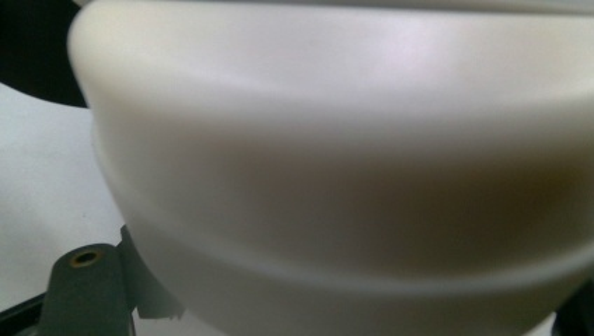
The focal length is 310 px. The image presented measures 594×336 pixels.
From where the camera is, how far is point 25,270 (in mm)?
138

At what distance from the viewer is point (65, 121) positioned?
0.235m

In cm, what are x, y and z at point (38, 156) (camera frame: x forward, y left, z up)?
(20.0, 17.1, 0.8)

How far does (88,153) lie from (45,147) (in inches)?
1.27

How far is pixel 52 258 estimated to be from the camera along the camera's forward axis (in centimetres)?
14.3

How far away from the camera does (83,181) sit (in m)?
0.184

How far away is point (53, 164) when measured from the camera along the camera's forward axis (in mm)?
194

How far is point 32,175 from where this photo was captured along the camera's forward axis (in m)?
0.186

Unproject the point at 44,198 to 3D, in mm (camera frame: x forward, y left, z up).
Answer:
(172, 144, -17)

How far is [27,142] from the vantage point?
0.697 feet

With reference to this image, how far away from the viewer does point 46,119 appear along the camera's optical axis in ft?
0.772

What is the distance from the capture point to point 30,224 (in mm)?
157

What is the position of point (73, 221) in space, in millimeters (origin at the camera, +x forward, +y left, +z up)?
(160, 118, -29)
